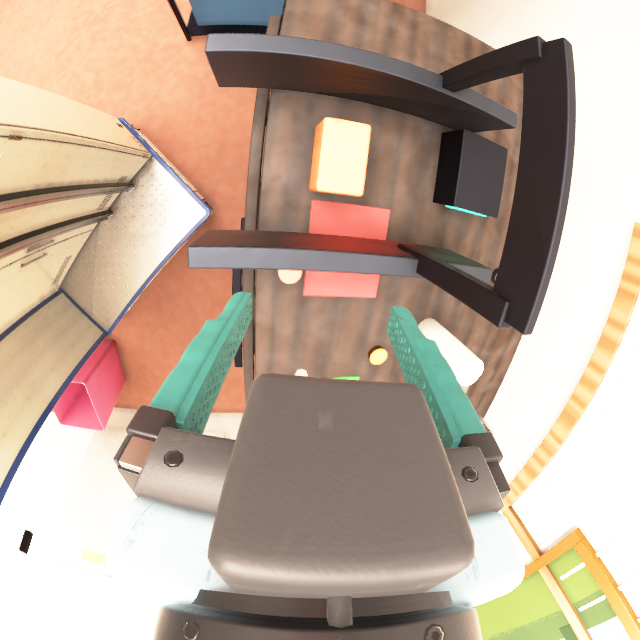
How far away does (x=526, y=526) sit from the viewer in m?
0.53

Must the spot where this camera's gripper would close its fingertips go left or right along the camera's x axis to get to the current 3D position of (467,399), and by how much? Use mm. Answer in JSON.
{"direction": "right", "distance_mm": 54}

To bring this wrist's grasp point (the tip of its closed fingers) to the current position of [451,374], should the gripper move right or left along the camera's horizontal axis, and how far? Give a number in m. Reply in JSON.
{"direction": "right", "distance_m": 0.053}

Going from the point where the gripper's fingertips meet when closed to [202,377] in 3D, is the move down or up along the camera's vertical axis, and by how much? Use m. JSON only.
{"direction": "down", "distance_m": 0.025}

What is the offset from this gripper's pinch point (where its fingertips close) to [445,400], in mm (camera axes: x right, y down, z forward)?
(44, 33, -74)

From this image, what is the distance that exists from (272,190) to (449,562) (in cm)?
33.7

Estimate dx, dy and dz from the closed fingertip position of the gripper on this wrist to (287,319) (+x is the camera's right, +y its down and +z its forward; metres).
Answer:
(-0.043, 0.004, 0.209)

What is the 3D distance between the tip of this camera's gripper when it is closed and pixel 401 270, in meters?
0.13

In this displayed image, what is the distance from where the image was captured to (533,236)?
0.14 m

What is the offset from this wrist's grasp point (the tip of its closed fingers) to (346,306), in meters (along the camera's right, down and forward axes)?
(0.035, -0.013, 0.218)

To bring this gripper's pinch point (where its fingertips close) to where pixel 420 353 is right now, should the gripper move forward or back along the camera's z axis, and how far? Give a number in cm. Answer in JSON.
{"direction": "back", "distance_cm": 4.7}

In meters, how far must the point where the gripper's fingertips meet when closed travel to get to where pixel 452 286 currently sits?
0.12

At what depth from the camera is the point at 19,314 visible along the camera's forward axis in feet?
2.10

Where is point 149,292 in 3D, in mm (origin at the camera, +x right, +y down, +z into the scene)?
(-817, -132, 1219)

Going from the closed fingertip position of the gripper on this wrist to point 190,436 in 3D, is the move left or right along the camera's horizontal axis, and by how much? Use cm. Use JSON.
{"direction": "left", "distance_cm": 3.1}

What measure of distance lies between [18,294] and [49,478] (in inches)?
46.73

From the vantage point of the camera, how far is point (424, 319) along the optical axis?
423mm

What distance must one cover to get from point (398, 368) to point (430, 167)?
1.010 ft

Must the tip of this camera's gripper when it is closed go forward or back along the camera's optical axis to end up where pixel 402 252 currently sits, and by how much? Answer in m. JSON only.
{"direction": "forward", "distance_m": 0.116}

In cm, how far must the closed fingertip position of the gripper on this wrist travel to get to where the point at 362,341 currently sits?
25.8
